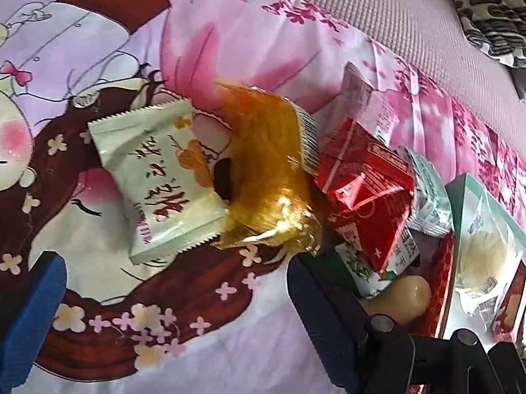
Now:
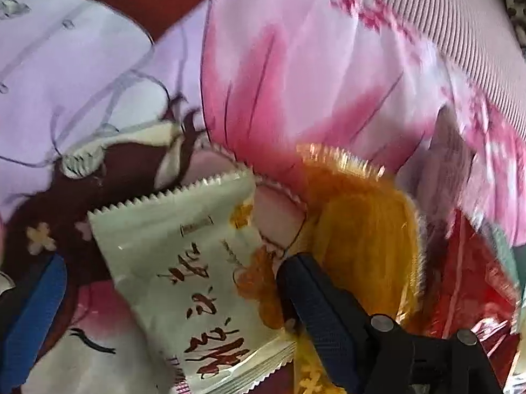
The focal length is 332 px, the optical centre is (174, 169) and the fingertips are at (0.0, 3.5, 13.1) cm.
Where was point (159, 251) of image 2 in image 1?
[130, 142]
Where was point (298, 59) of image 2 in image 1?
[230, 43]
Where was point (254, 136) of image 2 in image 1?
[195, 86]
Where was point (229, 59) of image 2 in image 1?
[179, 43]
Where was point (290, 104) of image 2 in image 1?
[222, 69]
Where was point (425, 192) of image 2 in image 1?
[331, 120]
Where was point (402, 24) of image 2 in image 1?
[328, 19]
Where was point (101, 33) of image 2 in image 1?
[97, 29]
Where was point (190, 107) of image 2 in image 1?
[153, 69]
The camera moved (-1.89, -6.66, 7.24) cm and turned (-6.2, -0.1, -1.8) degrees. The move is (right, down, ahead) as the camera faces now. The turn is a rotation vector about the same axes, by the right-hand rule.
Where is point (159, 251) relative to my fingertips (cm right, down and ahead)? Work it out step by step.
Match in image 1: (130, 142)
Lens distortion: small
Corrected for the turn = (130, 142) rotated by (6.2, 0.1, 1.8) degrees = (131, 104)
Parallax in y = 104 − 251 = -147 px
Pixels from centre = 104 − 169 = -65 px
Depth = (focal length × move down − pixels from centre × move ahead) / parallax = (332 × (-6.66) − (-65) × 7.24) / (-147) = (-2211.12 − (-470.6)) / (-147) = -1740.52 / (-147) = 11.8 cm
Right of the camera = (x − centre x) × depth / focal length = (159 − 174) × 11.8 / 332 = -0.5 cm
Down from the camera = (y − centre y) × depth / focal length = (251 − 169) × 11.8 / 332 = 2.9 cm
Offset = (right, down, depth) − fingertips = (-0.5, 2.9, 11.8) − (0.0, 3.5, 13.1) = (-0.5, -0.6, -1.3) cm
Between the fingers? yes
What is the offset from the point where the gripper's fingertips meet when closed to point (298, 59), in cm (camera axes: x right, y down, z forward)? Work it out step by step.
Match in image 1: (230, 43)
Lens distortion: too large to triangulate
Estimated depth ≈ 16.5 cm
Right of the camera ≈ 6.8 cm
Down from the camera ≈ -6.0 cm
Offset = (right, down, depth) − fingertips = (6.8, -6.0, 16.5) − (0.0, 3.5, 13.1) = (6.8, -9.5, 3.4) cm
Between the fingers? no
